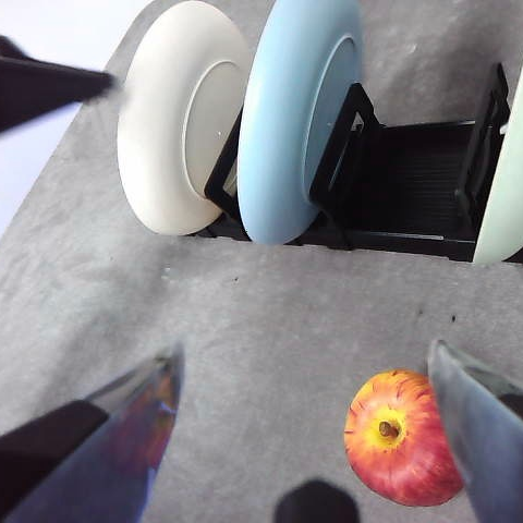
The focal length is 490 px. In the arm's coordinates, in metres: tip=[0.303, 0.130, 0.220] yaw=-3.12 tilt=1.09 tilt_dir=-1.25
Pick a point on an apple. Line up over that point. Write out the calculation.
Apple: pixel (399, 452)
Going straight down, the gripper lands at: (482, 498)
Offset right in the image ≈ -0.027 m
Offset up in the image ≈ 0.013 m
Image right, in the arm's axes = (cos(yaw), sin(yaw)) = (cos(-3.12), sin(-3.12)) = (-1.000, -0.022)
Image up, in the arm's axes = (-sin(yaw), cos(yaw)) = (0.022, -1.000)
Move = offset right × image right + offset up × image up = -0.027 × (-1.000, -0.022) + 0.013 × (0.022, -1.000) = (0.027, -0.012) m
New position = tip + move = (0.303, 0.130) + (0.027, -0.012) = (0.330, 0.118) m
Length of the move = √(0.027² + (-0.012)²) = 0.030 m
Lined up to begin with (within 0.02 m)? 0.030 ≥ 0.02, so no
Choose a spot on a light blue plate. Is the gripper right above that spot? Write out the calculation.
Light blue plate: pixel (306, 65)
Going straight down, the gripper lands at: (482, 498)
Offset right in the image ≈ -0.022 m
Offset up in the image ≈ 0.198 m
Image right, in the arm's axes = (cos(yaw), sin(yaw)) = (cos(-3.12), sin(-3.12)) = (-1.000, -0.022)
Image up, in the arm's axes = (-sin(yaw), cos(yaw)) = (0.022, -1.000)
Move = offset right × image right + offset up × image up = -0.022 × (-1.000, -0.022) + 0.198 × (0.022, -1.000) = (0.026, -0.198) m
New position = tip + move = (0.303, 0.130) + (0.026, -0.198) = (0.329, -0.068) m
Length of the move = √(0.026² + (-0.198)²) = 0.200 m
Lined up (within 0.02 m)? 0.200 ≥ 0.02, so no
